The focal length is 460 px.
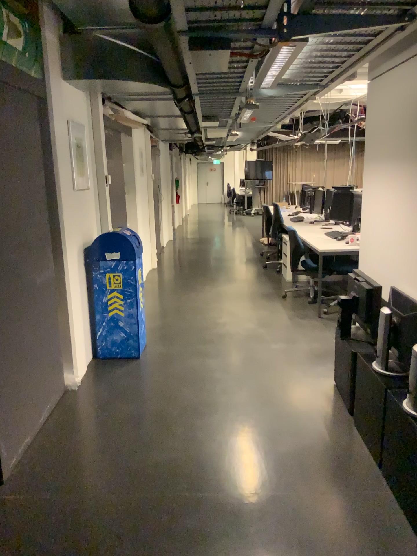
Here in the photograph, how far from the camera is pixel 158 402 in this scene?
3148 mm

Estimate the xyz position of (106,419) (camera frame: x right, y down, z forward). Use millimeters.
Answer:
(-642, 934, 2928)

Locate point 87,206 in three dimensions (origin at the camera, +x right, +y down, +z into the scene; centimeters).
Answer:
(-102, -55, 389)

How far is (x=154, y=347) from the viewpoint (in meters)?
4.14

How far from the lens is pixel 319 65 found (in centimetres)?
280

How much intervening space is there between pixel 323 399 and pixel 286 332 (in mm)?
1336

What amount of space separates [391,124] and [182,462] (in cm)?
224

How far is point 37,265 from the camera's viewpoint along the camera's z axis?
2.83 m

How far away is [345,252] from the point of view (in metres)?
4.77

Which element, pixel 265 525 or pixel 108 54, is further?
pixel 108 54

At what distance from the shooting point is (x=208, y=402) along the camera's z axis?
3131 mm

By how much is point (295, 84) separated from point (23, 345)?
257 centimetres

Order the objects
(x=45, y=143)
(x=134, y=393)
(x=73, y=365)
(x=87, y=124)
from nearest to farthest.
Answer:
1. (x=45, y=143)
2. (x=134, y=393)
3. (x=73, y=365)
4. (x=87, y=124)

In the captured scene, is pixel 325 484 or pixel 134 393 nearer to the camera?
pixel 325 484

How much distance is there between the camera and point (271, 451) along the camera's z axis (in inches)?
100

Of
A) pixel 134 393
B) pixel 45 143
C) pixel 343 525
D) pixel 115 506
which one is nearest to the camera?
pixel 343 525

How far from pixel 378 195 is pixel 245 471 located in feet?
5.90

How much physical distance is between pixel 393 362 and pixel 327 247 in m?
2.71

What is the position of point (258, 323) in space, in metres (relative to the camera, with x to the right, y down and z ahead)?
(0.51, 0.52, 4.67)

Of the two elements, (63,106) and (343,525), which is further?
(63,106)

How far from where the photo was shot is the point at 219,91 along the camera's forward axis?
342 centimetres

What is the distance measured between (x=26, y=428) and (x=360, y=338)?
2.00 meters

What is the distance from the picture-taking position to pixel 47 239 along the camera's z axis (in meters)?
3.04
